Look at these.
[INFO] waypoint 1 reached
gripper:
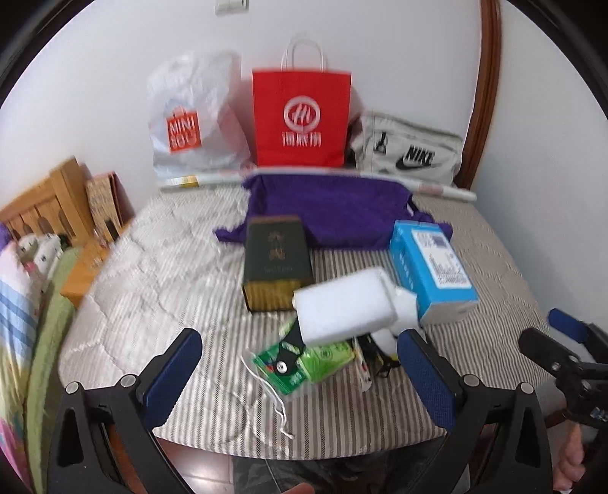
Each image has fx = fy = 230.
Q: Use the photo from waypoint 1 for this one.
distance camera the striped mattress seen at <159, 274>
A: Approx. 32.7cm
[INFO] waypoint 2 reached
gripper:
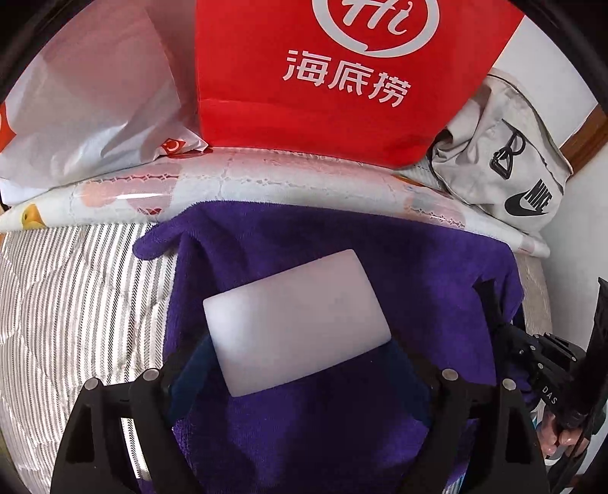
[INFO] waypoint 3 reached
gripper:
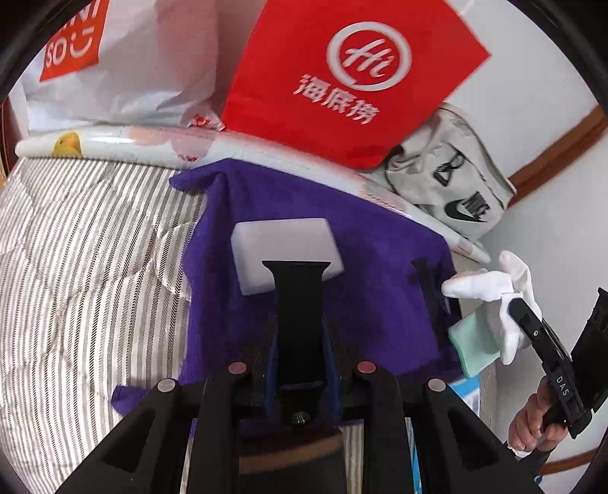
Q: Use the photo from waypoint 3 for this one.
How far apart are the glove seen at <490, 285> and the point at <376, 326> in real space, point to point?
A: Approx. 12.4cm
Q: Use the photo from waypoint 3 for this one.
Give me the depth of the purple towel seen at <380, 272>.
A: Approx. 26.0cm
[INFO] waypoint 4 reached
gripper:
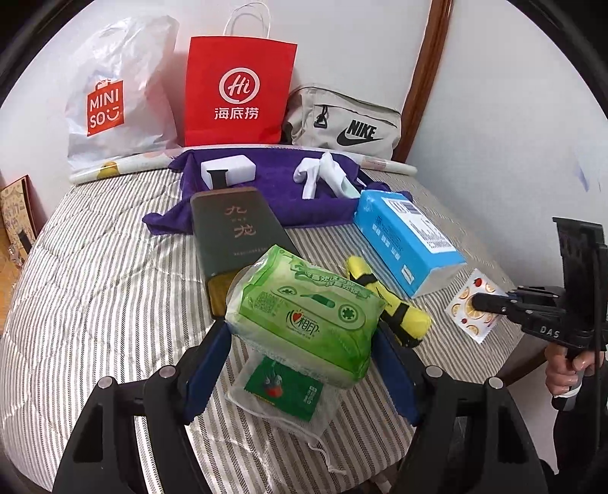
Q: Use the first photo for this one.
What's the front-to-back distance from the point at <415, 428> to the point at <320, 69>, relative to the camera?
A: Approx. 28.2cm
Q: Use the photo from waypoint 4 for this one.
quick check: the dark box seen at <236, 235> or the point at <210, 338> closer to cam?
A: The point at <210, 338>
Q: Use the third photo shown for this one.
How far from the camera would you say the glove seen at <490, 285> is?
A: Approx. 14.9cm
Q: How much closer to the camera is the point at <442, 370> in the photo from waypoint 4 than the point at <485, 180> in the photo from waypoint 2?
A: 12.1cm
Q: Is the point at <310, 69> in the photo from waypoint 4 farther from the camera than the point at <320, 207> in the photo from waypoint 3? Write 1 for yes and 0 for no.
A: 1
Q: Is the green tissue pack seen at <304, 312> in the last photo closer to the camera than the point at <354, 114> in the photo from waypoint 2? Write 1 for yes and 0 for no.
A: 1
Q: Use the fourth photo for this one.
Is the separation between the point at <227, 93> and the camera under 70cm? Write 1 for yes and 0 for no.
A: 1
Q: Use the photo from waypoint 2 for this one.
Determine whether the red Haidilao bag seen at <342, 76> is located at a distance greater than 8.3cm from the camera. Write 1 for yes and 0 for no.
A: 1
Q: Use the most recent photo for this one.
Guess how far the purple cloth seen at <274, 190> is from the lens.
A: Approx. 36.5cm
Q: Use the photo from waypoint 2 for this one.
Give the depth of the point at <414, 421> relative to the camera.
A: Approx. 13.5cm
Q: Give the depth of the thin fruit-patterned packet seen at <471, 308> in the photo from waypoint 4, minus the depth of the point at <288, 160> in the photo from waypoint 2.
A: 3.1cm
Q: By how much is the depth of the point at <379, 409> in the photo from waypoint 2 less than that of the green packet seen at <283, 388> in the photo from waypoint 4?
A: 2.7cm
